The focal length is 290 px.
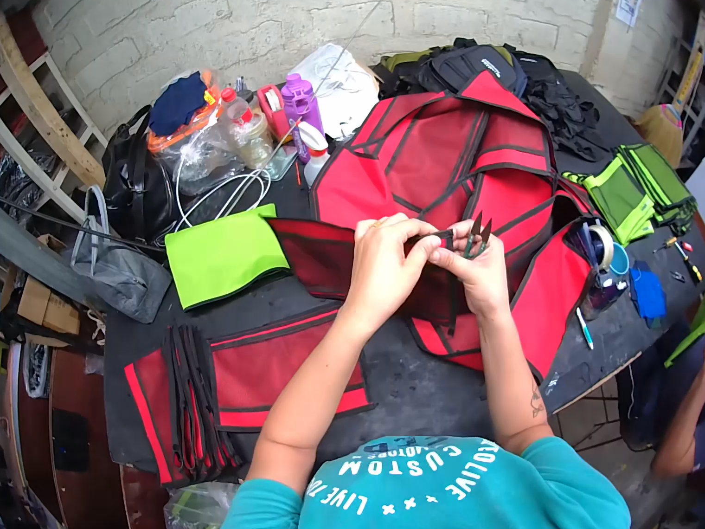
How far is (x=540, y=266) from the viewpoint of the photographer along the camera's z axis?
0.39 metres

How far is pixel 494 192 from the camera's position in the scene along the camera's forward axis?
1.568 ft

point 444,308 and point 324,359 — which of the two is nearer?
point 324,359

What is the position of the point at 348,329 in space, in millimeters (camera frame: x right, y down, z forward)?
(-4, 61, 265)

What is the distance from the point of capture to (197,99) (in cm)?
50.0

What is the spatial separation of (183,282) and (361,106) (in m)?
0.61

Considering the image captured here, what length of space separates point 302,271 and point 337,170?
0.672 feet

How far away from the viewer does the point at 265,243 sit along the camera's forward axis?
1.811 ft

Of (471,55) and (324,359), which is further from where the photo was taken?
(471,55)

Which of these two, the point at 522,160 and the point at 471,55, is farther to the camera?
the point at 471,55

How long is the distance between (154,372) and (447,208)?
24.66 inches

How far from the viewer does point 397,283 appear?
0.851ft

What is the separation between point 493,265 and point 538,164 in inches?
10.77

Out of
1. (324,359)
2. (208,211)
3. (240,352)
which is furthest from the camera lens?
(208,211)

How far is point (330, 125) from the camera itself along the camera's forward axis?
2.263 ft

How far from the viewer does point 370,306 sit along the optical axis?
0.26 m

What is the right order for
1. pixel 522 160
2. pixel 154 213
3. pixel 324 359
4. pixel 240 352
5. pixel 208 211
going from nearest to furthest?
pixel 324 359 < pixel 522 160 < pixel 240 352 < pixel 154 213 < pixel 208 211

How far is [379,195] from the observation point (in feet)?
1.69

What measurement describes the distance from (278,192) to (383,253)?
0.48 m

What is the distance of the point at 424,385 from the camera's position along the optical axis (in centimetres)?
44.3

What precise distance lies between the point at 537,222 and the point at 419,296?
0.23 m

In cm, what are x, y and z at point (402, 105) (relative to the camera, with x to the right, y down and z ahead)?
(11.1, -35.2, 55.8)

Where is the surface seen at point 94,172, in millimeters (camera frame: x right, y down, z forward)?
(-861, -306, 619)
